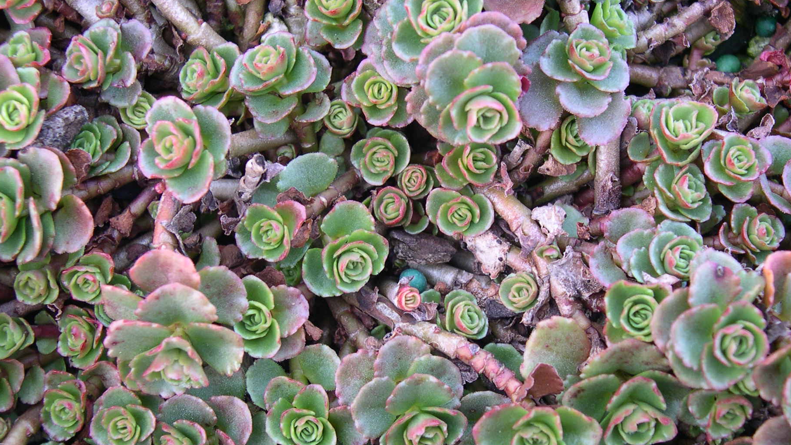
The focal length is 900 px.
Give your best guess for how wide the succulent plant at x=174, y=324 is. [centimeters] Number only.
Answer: 3.1
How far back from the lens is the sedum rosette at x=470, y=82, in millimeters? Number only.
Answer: 185
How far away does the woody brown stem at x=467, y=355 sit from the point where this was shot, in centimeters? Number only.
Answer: 19.5
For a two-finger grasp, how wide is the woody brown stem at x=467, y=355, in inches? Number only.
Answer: 0.2
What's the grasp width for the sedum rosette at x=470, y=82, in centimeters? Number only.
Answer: 2.9
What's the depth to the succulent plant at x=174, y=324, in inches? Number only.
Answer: 7.3
